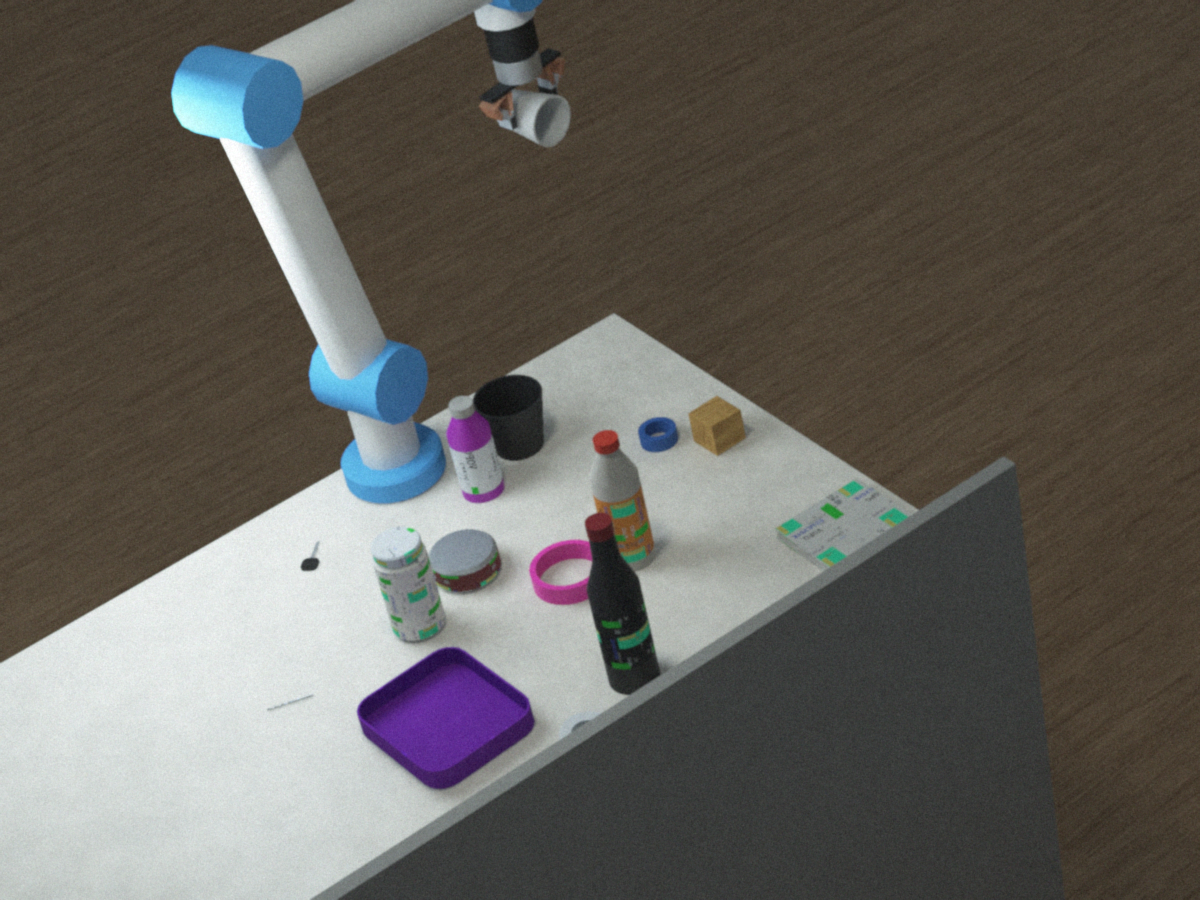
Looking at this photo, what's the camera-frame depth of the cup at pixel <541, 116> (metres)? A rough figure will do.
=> 3.6 metres
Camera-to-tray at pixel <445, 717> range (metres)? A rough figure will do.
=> 3.1 metres
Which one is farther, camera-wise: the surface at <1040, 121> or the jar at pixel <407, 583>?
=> the surface at <1040, 121>
